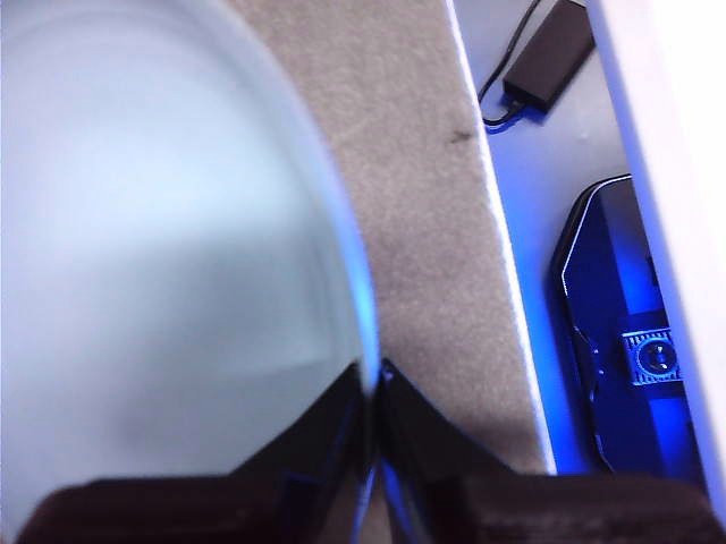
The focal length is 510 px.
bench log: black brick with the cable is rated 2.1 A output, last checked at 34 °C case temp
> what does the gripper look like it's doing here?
It seems to be gripping or about to grip the rim of a pale, round dish-like object.
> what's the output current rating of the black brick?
2.1 A
> Which is closer: the spot at x=489, y=417, the spot at x=320, y=159?
spot at x=489, y=417
> If you stretched a string from the spot at x=489, y=417 straight to the blue plate at x=160, y=251, how long would it be, in centimeters? Number only.
12.5
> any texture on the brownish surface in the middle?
It has a fine, mottled, speckled look with a small dark mark near its right edge.
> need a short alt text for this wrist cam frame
Wrist camera view of dark gripper fingers at the rim of a pale round dish, with blue-lit equipment off to the right.
